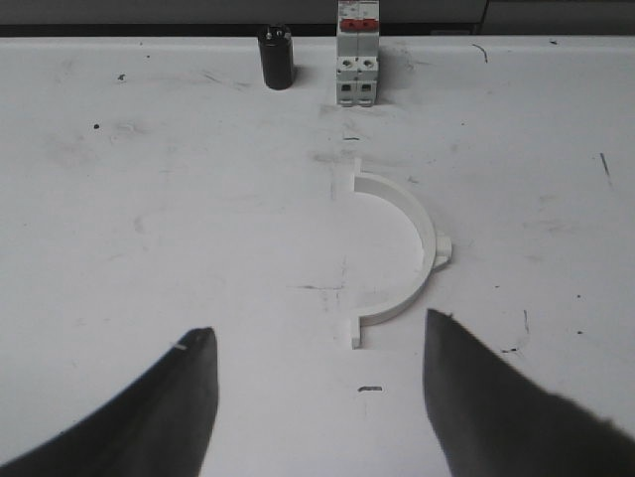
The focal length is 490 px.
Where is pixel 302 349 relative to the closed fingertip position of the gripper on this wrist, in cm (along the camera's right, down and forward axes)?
(-1.2, 5.3, 22.2)

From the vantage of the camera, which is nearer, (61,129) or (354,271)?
(354,271)

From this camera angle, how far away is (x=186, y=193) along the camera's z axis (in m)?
0.41

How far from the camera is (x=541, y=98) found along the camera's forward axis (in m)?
0.45

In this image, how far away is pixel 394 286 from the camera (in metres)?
0.36

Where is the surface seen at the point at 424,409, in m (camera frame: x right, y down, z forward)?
(0.070, 0.117, 0.315)

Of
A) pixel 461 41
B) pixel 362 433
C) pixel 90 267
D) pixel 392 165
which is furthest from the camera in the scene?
pixel 461 41

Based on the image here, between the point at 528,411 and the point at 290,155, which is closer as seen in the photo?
the point at 528,411

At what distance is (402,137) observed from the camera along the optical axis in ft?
1.42

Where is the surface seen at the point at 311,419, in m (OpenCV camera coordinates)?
(-0.002, 0.123, 0.315)

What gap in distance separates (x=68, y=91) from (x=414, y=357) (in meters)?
0.40

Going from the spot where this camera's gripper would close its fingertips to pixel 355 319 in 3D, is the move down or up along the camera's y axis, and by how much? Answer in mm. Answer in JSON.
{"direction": "down", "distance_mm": 31}

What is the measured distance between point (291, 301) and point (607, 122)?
0.32 meters

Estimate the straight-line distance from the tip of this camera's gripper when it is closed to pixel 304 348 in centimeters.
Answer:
22.9

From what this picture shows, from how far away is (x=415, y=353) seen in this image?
334 millimetres

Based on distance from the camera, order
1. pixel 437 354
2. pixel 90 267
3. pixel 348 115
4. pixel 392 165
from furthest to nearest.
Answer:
pixel 348 115 > pixel 392 165 > pixel 90 267 > pixel 437 354

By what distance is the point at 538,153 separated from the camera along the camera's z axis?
0.42 metres

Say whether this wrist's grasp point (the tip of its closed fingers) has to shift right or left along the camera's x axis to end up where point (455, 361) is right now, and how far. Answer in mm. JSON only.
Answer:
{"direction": "right", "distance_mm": 24}

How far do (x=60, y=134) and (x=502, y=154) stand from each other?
39.3cm

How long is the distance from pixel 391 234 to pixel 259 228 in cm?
10.5

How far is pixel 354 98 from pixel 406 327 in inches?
8.44

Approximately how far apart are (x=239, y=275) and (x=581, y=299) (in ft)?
0.81

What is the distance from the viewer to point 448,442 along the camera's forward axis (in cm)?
10.2

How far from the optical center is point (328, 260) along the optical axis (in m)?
0.37

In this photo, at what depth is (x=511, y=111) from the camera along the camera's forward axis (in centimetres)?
44.1

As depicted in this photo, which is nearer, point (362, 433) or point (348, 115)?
point (362, 433)

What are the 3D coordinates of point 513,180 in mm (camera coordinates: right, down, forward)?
(163, -38, 404)
